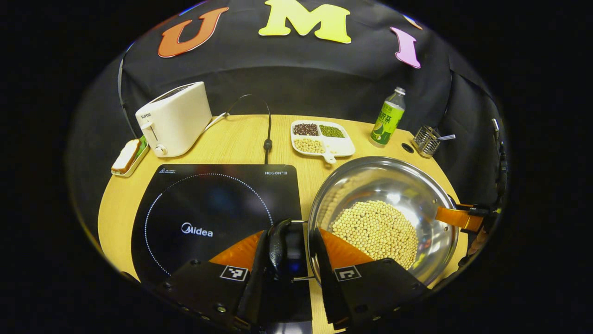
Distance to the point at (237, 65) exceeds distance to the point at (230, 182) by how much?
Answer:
17.3 cm
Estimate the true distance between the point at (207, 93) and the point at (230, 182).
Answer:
48.5 cm
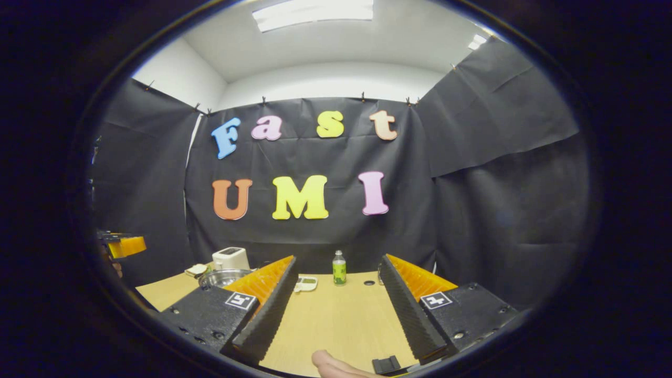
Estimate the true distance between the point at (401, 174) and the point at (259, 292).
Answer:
115.0 cm
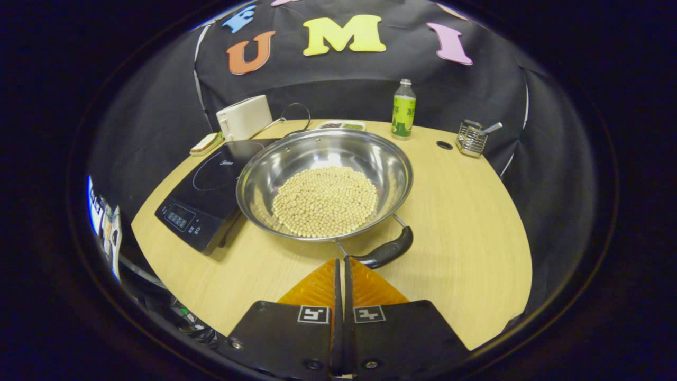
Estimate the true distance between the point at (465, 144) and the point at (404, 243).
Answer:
44.0 cm
